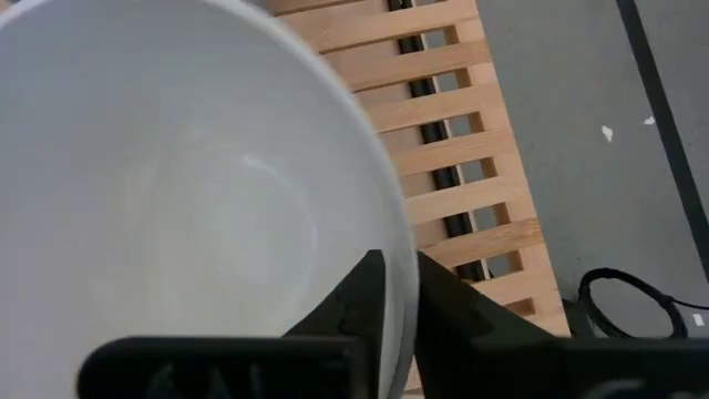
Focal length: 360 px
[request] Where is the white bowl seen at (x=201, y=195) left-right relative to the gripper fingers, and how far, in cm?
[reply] 7.3 centimetres to the left.
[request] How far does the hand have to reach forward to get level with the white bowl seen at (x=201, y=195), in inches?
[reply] About 1.6 inches.
